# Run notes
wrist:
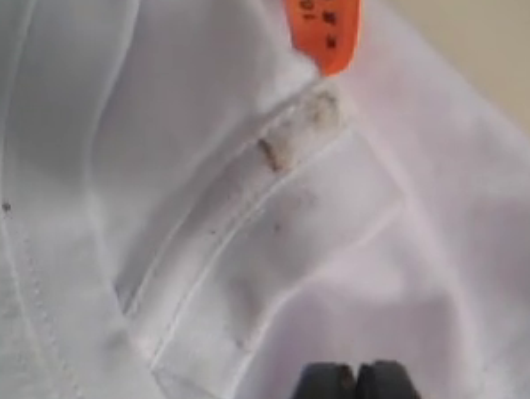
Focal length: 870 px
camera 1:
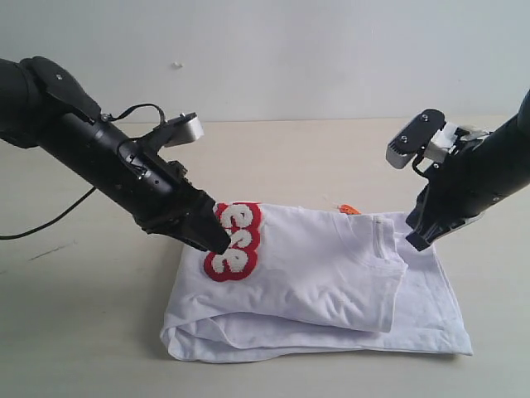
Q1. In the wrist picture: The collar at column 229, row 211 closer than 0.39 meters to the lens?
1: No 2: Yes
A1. 2: Yes

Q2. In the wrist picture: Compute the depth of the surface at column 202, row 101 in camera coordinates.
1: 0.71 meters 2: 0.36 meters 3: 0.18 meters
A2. 3: 0.18 meters

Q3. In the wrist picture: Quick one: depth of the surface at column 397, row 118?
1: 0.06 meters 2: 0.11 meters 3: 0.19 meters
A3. 3: 0.19 meters

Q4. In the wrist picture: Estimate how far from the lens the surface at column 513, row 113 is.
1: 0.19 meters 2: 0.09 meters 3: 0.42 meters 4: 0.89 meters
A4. 1: 0.19 meters

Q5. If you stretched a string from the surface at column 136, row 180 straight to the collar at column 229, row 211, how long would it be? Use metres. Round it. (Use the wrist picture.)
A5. 0.02 meters.

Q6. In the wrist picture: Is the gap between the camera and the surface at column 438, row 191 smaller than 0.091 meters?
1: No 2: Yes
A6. 1: No

